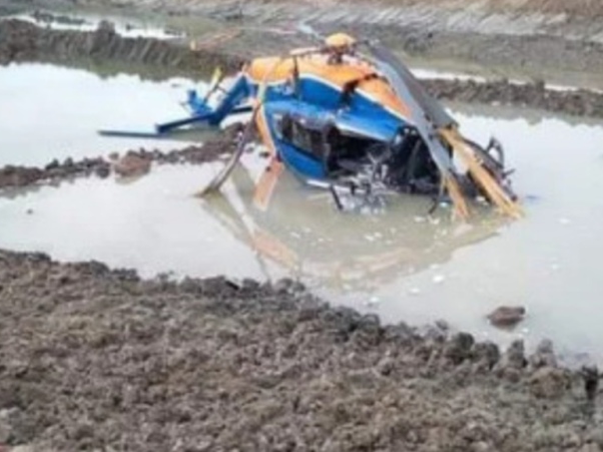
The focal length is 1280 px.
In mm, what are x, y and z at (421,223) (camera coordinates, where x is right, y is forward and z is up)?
(1220, 13043, 30)

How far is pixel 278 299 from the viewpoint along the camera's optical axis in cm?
1048

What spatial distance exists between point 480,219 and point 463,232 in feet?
1.41

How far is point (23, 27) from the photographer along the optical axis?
29.1 metres

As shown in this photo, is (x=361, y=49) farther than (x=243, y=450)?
Yes

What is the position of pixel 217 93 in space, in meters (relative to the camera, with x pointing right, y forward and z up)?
(-1.23, 18.78, 1.94)

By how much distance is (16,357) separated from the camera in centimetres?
845

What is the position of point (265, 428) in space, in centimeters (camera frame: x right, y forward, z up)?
(-21, 724, -114)

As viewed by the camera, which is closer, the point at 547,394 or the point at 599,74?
the point at 547,394

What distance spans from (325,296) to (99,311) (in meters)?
2.20

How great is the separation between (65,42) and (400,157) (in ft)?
48.7

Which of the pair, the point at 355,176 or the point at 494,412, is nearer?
the point at 494,412

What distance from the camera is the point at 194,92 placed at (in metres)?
18.4

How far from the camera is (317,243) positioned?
12.6 m

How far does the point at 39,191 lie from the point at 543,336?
687 centimetres

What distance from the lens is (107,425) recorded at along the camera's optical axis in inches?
288

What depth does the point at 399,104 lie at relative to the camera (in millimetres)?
13683

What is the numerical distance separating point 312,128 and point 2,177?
11.9 ft

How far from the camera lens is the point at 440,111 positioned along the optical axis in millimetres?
13679

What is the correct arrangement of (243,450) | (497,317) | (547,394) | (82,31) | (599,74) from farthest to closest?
(82,31) → (599,74) → (497,317) → (547,394) → (243,450)

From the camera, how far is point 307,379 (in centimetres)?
816

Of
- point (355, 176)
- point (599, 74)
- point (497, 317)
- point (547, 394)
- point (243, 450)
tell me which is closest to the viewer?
point (243, 450)

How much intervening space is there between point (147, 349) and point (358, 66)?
21.4 feet
